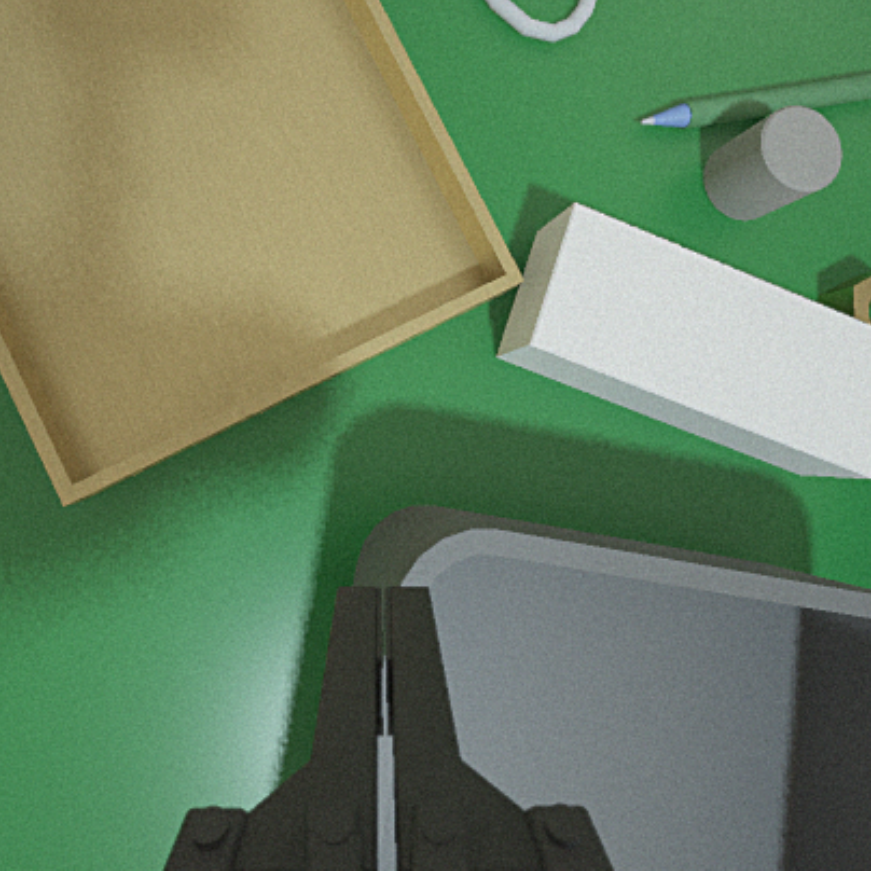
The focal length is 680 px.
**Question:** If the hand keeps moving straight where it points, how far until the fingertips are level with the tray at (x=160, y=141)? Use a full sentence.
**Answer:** To be level with the tray at (x=160, y=141), the gripper must still advance 150 mm.

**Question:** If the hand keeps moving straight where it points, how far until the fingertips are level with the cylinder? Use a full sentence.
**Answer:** To be level with the cylinder, the gripper must still advance 148 mm.

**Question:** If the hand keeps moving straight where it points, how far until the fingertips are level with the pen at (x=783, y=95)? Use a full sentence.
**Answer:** To be level with the pen at (x=783, y=95), the gripper must still advance 191 mm.

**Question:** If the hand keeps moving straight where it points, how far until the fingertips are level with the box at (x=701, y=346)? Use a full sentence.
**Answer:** To be level with the box, the gripper must still advance 111 mm.

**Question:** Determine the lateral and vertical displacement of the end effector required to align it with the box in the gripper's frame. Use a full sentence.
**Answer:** To center the box on the tool axis, the gripper moves 106 mm to the right and 12 mm up.

